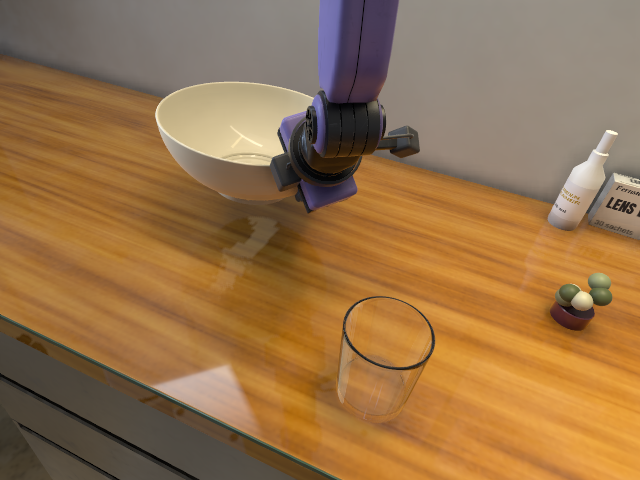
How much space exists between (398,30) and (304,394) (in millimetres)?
596

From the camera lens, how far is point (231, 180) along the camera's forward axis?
1.548ft

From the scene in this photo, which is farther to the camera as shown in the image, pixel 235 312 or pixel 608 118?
pixel 608 118

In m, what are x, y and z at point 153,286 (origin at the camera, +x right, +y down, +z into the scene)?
(-0.198, 0.055, 0.496)

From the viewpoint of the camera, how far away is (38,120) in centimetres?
80.9

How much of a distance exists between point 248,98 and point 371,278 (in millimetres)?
339

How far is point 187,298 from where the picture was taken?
1.597ft

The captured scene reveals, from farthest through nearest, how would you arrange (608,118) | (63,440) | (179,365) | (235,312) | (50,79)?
(50,79), (63,440), (608,118), (235,312), (179,365)

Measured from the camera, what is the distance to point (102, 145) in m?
0.756

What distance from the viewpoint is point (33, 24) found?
3.260ft

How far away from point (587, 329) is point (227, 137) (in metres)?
0.555

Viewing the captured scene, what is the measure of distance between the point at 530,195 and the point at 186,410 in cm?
67.2

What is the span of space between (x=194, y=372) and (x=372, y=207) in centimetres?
38.9

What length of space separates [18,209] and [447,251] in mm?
613

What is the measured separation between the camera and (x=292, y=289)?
515 mm

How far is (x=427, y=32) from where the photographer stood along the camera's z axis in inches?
26.80

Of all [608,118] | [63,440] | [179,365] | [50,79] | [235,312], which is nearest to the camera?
[179,365]

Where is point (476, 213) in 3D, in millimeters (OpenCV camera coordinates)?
(263, -44, 699)

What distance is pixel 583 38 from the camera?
1.992ft

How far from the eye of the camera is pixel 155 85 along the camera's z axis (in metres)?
0.952

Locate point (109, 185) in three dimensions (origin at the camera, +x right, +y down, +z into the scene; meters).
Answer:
(-0.331, -0.086, 0.656)

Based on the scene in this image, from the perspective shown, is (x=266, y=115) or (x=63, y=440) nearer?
(x=266, y=115)

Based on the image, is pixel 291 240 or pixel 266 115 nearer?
pixel 291 240
